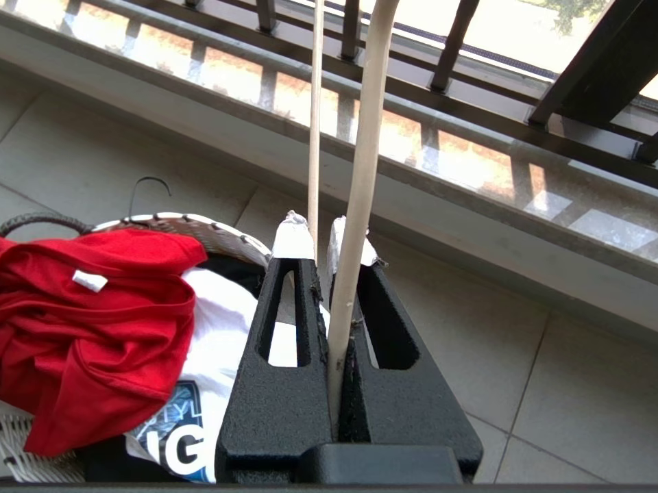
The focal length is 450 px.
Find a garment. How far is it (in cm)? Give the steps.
Location: (71, 350)
Opposite edges: (66, 239), (78, 446)
Span in the image = sqrt((78 - 66)^2 + (446 - 239)^2) = 207 px
Real span: about 20.0 cm
Depth = focal length * real span / span in the image = 450 * 20.0 / 207 = 43.5 cm
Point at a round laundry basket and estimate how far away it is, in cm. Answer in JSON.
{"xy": [35, 468], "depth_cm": 46.5}
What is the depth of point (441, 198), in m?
0.620
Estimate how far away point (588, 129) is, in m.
0.520
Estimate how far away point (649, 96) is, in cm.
52.3
